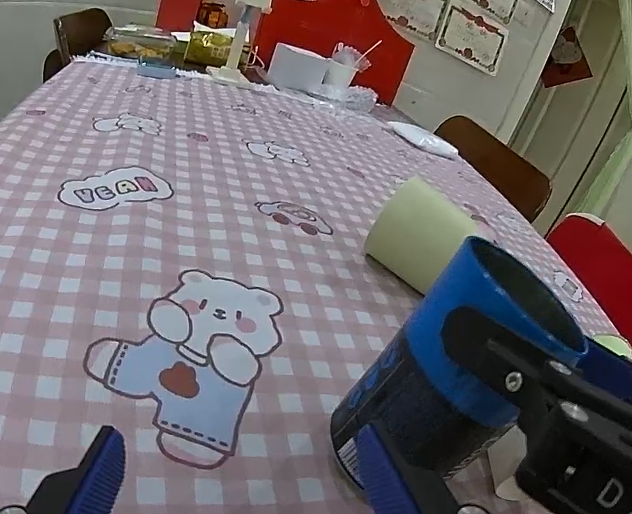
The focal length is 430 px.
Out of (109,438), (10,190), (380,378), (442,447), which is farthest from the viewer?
(10,190)

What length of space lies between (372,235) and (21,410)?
269mm

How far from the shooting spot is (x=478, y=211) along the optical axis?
0.654 metres

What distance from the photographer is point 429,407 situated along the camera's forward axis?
14.8cm

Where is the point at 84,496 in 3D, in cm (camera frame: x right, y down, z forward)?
(-4.9, 5.1, 7.3)

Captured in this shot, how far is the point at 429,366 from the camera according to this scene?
5.89 inches

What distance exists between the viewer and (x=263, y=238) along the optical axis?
0.333 metres

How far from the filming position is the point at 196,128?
1.608 feet

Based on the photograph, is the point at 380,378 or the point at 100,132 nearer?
the point at 380,378

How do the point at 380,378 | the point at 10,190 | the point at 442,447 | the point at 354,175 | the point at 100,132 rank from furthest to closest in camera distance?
the point at 354,175 → the point at 100,132 → the point at 10,190 → the point at 380,378 → the point at 442,447

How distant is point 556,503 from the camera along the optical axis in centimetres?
7.1

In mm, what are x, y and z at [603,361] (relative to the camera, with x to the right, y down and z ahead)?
(125, 38, 150)

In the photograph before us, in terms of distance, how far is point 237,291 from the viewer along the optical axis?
0.269 meters

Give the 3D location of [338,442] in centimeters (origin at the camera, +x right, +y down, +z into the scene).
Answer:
(1.2, 8.4, 18.5)

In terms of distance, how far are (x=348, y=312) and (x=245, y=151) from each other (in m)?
0.259

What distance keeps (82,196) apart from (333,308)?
205 mm

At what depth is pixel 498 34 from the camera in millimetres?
1349

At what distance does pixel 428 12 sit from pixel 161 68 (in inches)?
40.62

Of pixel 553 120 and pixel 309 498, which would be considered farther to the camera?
pixel 553 120

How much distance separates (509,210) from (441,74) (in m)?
0.861

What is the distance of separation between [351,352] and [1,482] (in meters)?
0.208

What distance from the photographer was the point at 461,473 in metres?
0.217

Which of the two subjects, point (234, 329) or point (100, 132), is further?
point (100, 132)
